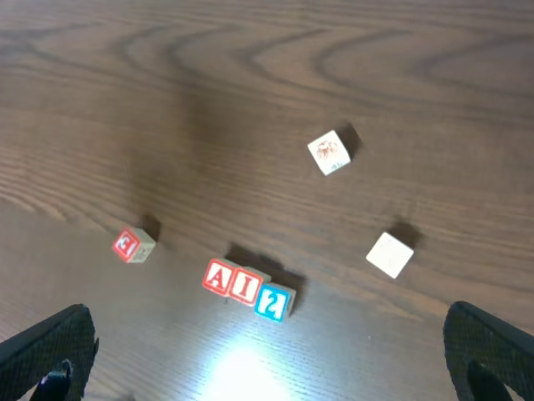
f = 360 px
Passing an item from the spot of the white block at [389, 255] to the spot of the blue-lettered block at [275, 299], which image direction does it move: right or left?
left
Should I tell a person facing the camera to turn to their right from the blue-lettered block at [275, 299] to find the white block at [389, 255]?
no
